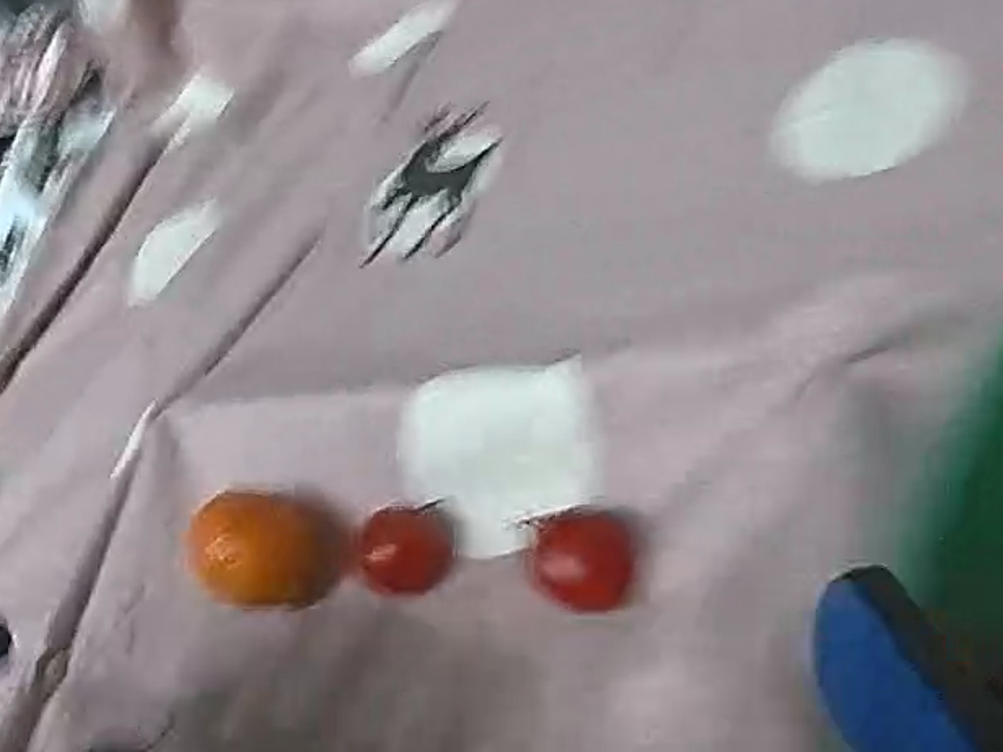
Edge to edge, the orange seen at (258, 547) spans 4.8 cm.
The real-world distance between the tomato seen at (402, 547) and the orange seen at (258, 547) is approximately 4.9 cm.
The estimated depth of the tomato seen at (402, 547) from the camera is 29.6 cm.
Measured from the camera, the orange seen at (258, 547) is 31.1 cm away.
